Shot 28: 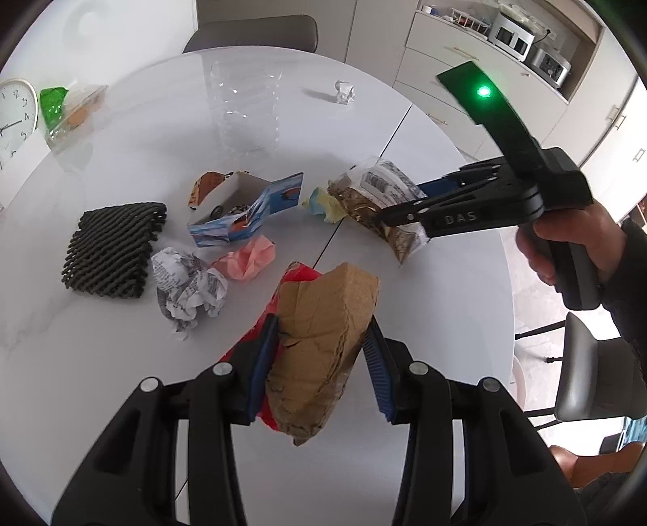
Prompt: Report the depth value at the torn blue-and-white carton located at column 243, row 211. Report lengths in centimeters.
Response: 18.4 cm

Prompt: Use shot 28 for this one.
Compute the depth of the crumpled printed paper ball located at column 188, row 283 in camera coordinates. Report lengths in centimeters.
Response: 15.6 cm

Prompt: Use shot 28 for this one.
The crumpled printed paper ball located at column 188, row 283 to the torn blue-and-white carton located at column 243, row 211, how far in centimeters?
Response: 6.9 cm

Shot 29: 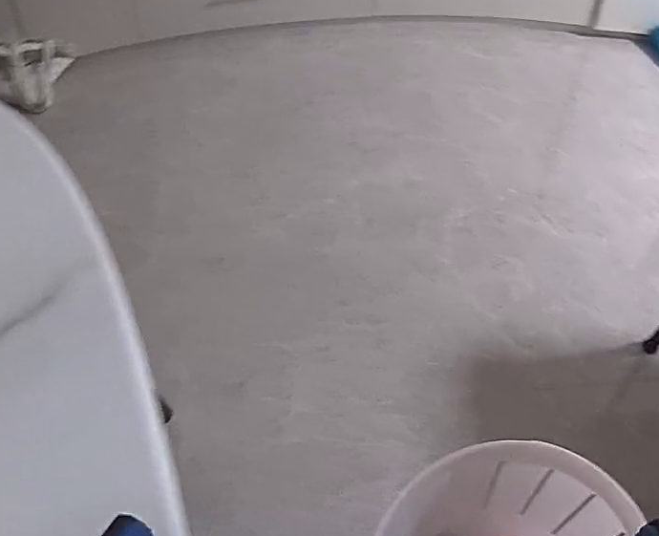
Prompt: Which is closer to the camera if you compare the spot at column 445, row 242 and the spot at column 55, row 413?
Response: The spot at column 55, row 413

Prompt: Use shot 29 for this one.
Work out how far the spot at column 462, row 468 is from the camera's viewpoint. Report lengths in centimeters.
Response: 47.6 cm

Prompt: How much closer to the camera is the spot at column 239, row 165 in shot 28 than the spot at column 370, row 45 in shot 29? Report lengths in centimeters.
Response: 156.5 cm

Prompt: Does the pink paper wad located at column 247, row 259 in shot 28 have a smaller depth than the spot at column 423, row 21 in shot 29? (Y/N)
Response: Y

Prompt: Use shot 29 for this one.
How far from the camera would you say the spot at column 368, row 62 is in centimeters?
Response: 175.6 cm

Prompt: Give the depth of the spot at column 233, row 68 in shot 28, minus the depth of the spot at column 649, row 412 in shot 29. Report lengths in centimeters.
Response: -61.2 cm

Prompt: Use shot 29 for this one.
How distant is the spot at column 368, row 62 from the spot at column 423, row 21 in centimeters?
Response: 35.2 cm

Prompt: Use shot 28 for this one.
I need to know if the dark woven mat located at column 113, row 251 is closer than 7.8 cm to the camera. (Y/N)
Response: N

